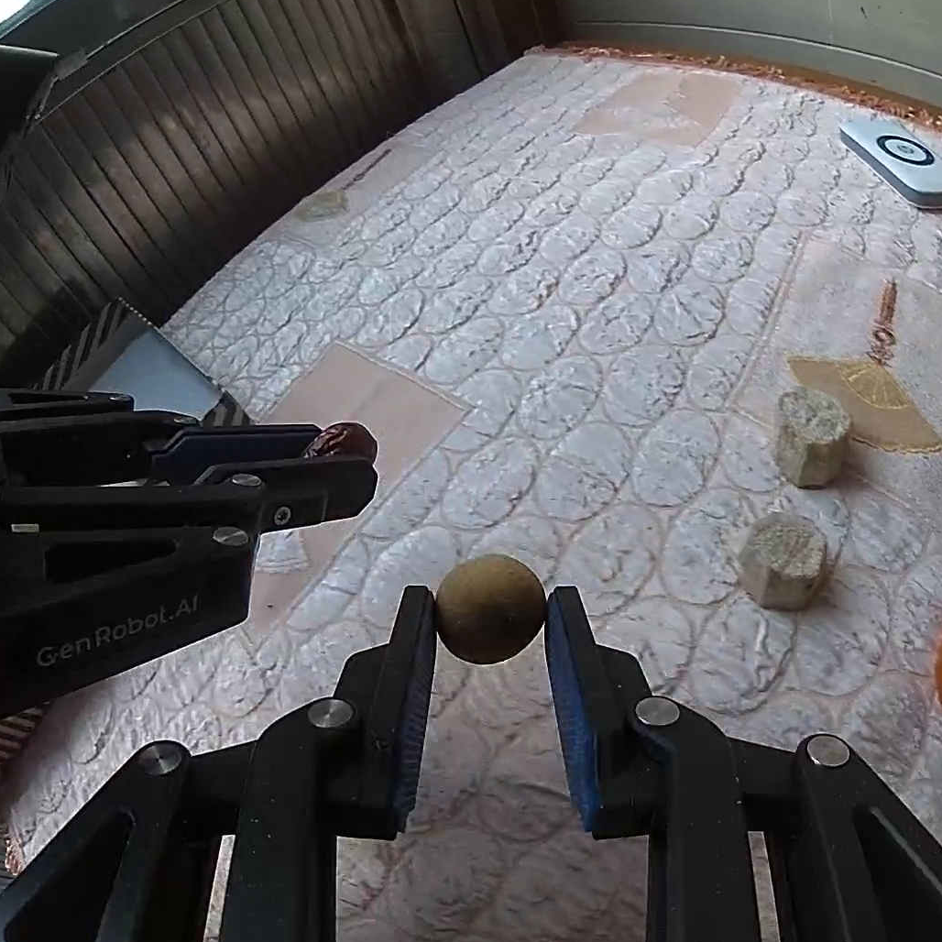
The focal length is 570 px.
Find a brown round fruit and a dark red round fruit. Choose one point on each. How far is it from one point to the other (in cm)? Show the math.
Brown round fruit: at (492, 598), depth ≈ 11.2 cm
Dark red round fruit: at (345, 437), depth ≈ 17.5 cm
Gap across the image ≈ 5.7 cm
Depth gap = 17.5 − 11.2 = 6.3 cm
Straight-line distance = √(gap across the image² + depth gap²) = √(5.7² + 6.3²) = 8.5 cm
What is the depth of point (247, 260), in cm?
38.7
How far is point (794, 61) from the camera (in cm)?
46.0
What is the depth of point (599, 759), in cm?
7.1
